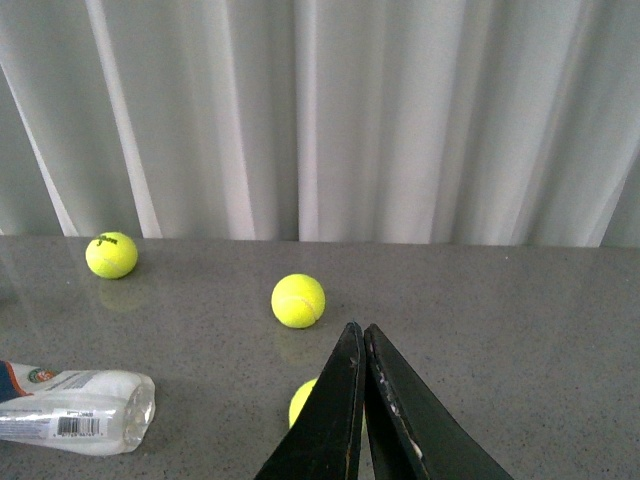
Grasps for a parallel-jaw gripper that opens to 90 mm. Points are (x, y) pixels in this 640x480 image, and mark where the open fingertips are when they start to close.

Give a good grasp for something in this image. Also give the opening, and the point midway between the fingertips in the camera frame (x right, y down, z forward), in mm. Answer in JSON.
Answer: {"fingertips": [[80, 263], [143, 251]], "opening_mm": 86, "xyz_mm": [-308, 19, 587]}

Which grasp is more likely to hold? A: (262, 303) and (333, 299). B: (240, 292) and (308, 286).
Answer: A

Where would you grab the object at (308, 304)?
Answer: [[265, 303], [330, 299]]

